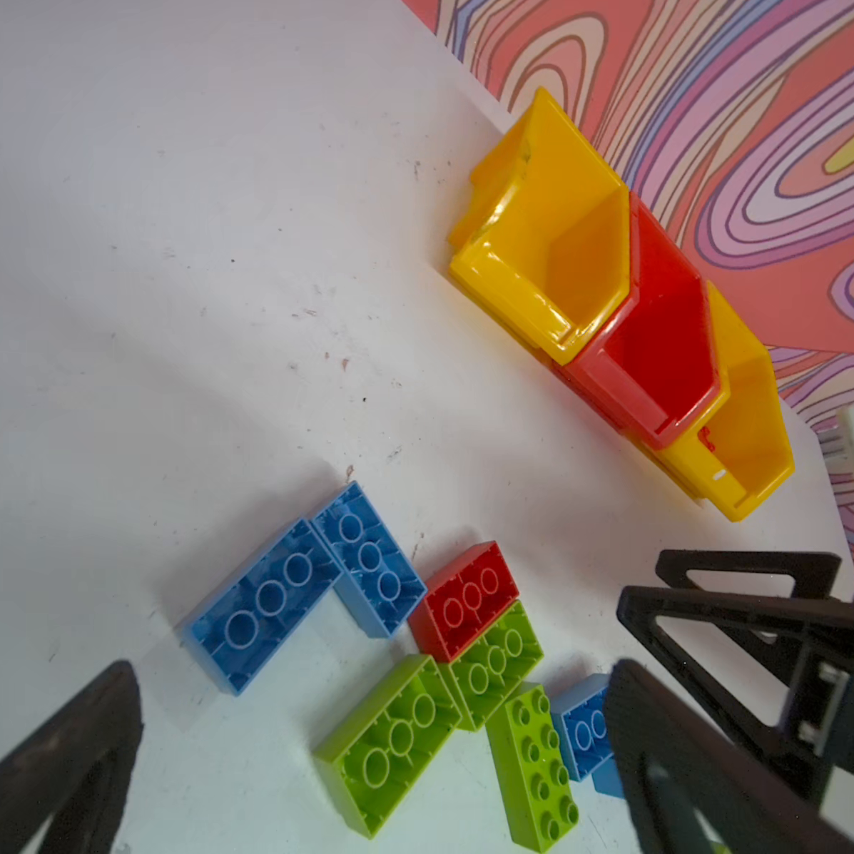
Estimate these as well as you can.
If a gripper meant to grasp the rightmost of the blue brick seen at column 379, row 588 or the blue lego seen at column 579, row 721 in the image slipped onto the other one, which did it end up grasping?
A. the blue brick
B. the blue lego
A.
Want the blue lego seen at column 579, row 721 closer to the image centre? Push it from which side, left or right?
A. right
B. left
A.
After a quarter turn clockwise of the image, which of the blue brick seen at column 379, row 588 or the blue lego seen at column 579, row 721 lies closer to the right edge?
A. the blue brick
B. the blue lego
A.
